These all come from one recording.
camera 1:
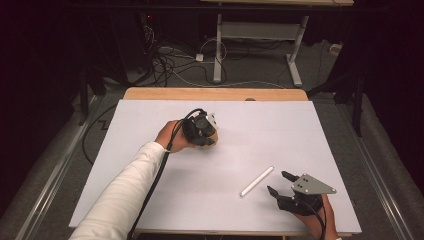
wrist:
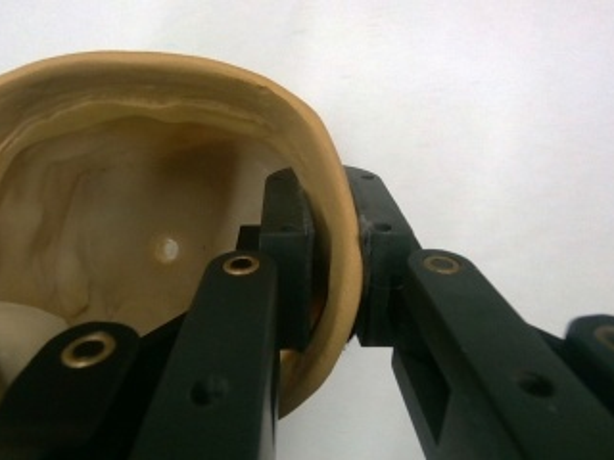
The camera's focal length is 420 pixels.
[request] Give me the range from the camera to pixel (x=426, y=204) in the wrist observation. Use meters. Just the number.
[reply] 0.171
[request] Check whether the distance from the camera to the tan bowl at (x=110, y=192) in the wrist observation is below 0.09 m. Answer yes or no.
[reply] No.
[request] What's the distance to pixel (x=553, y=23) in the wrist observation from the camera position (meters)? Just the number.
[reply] 0.176
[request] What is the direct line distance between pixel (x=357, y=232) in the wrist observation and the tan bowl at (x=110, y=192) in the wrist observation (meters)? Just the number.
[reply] 0.096
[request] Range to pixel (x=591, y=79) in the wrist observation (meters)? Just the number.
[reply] 0.172
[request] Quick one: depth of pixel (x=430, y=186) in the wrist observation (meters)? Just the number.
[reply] 0.172
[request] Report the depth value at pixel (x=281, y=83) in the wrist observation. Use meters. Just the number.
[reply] 0.181
